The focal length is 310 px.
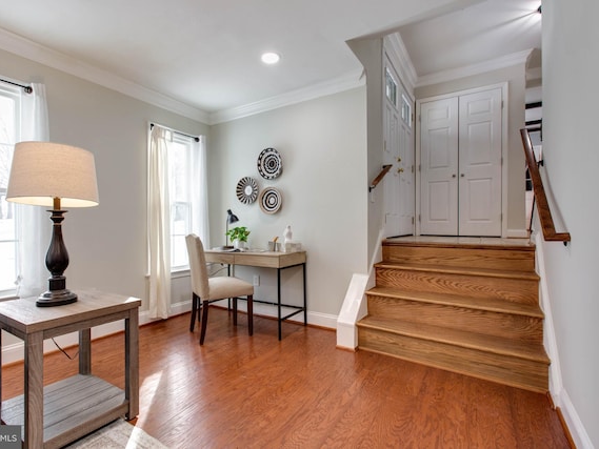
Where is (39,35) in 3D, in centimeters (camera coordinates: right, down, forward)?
(-195, -142, 223)

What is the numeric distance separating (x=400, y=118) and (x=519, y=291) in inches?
90.3

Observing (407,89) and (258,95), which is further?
(407,89)

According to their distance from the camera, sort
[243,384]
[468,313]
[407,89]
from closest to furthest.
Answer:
1. [243,384]
2. [468,313]
3. [407,89]

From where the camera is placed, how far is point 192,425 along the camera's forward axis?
1.61 m

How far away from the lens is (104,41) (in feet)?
7.65

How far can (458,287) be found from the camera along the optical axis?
269cm

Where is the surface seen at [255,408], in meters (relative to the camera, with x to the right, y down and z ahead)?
(-0.26, 1.06, 1.77)

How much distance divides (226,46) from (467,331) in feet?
9.61

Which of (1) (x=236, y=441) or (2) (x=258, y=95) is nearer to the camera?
(1) (x=236, y=441)

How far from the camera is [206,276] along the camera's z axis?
108 inches

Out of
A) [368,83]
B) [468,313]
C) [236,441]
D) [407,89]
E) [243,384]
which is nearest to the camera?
[236,441]

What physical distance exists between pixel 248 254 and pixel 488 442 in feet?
7.29

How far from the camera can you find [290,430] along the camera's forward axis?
1.59m

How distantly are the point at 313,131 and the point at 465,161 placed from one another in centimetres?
215

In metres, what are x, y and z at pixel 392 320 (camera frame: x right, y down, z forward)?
(0.79, 0.82, 2.71)

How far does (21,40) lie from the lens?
226 centimetres

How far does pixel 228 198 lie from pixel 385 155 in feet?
6.36

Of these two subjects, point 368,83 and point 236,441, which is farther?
point 368,83

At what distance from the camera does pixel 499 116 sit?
3878 millimetres

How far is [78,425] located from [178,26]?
252 centimetres

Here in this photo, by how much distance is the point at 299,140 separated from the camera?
3372 mm

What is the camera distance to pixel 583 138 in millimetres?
1413
